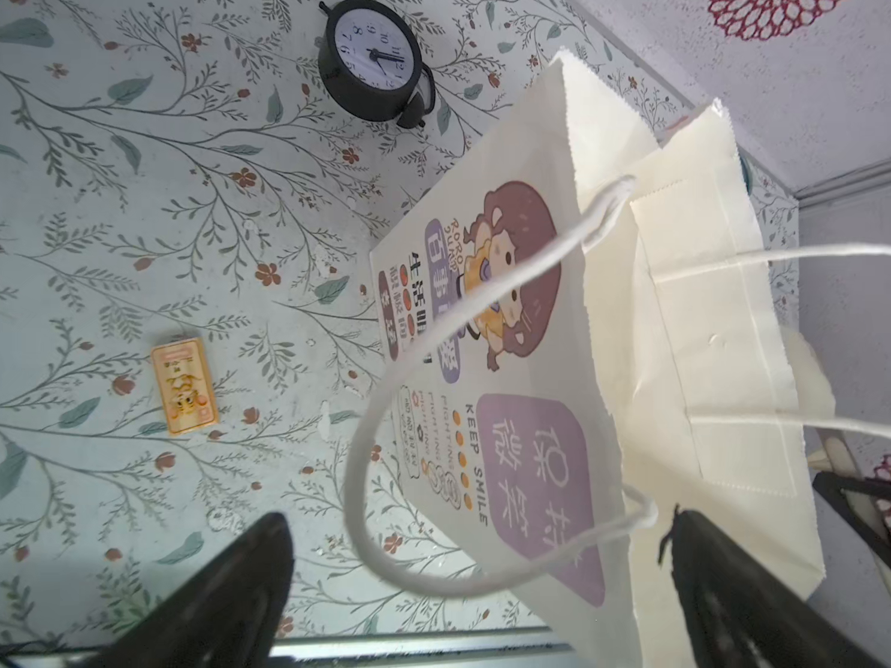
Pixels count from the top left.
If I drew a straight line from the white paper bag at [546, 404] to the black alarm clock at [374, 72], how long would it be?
I'd say 32.9 cm.
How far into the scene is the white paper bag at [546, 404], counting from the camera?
16.5 cm.
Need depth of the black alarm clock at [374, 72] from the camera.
About 36.1 cm from the camera.
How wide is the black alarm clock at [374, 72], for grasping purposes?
My estimate is 9.1 cm.
